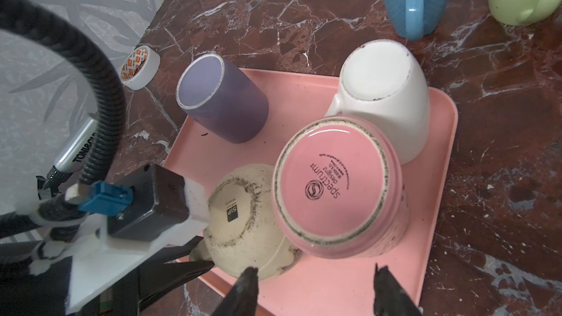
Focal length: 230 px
Input: If a scanner swept across the photo starting from its right edge, which would it reach first, the pink mug at column 334, row 187 or the purple mug at column 220, row 104?
A) the purple mug
B) the pink mug
Output: B) the pink mug
Input: Cropping slivers off the image's lower edge, which object is lost sooner, the purple mug at column 220, row 104 or the pink mug at column 334, row 187?
A) the purple mug
B) the pink mug
Output: B) the pink mug
Input: If someone said the purple mug at column 220, row 104 is farther from the camera than the white mug at column 381, row 79, would they be right or wrong?
A) right
B) wrong
Output: A) right
Input: To push the pink mug at column 334, row 187 away from the purple mug at column 220, row 104, which side of the pink mug at column 334, row 187 does my hand go on, left or right, from the camera's view?
A) left
B) right
Output: A) left
Input: Counting pixel rows from the top of the image, which of the white mug at column 381, row 79 or the pink mug at column 334, row 187 has the higher row index?
A) the pink mug
B) the white mug
Output: A) the pink mug
